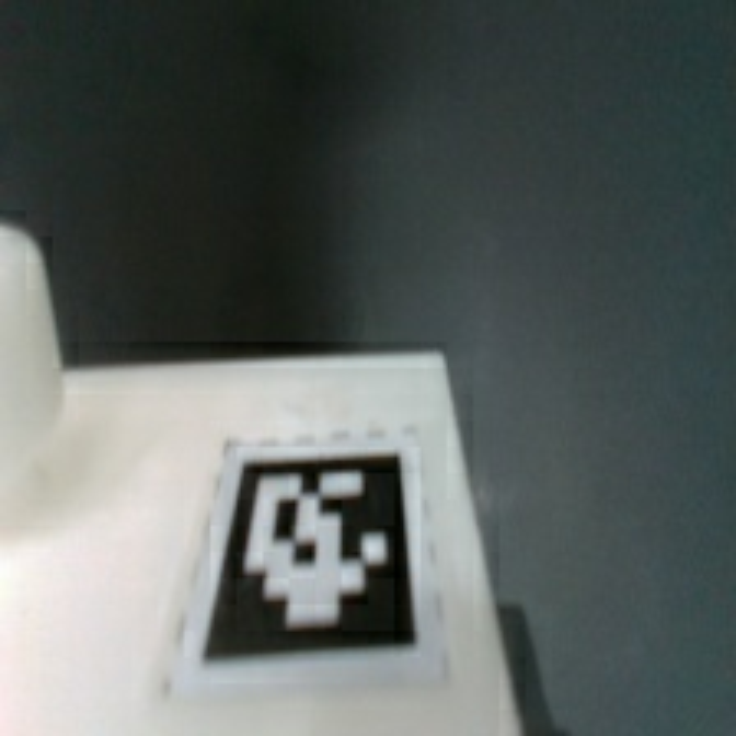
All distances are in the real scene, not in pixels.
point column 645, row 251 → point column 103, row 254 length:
5.2 inches
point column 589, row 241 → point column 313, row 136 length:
2.8 inches
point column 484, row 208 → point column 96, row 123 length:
3.5 inches
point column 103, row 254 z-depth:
4.7 inches
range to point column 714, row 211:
5.3 inches
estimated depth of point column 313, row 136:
4.7 inches
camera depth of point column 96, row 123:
4.5 inches
